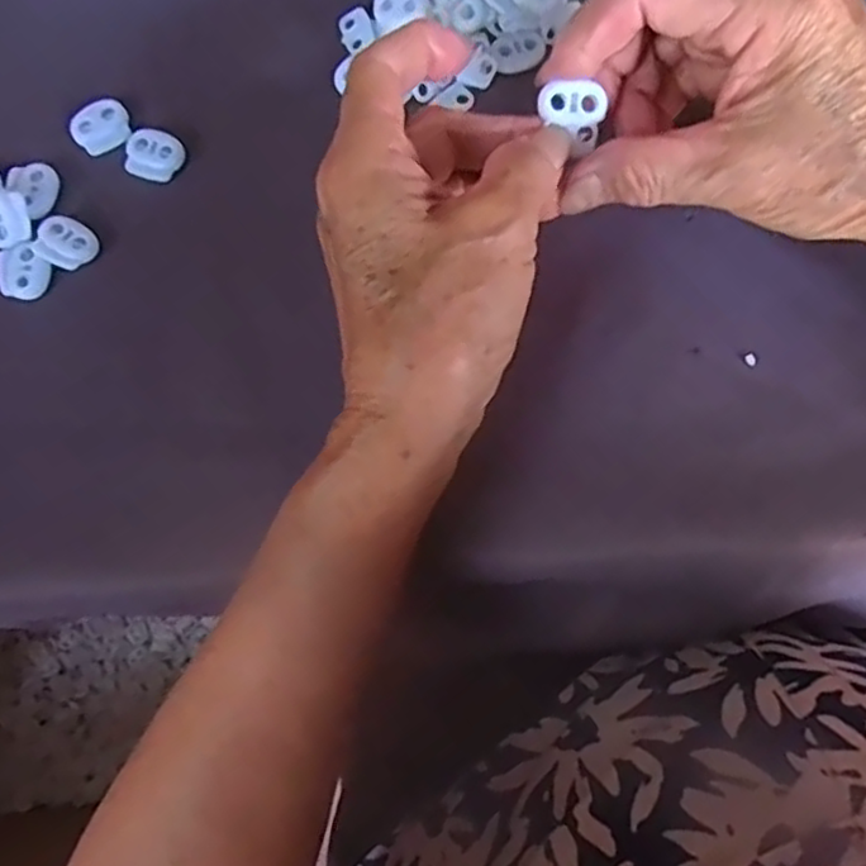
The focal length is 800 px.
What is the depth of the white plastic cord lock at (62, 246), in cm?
30.0
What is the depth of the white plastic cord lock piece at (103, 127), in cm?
31.0
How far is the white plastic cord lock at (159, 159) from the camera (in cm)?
30.9
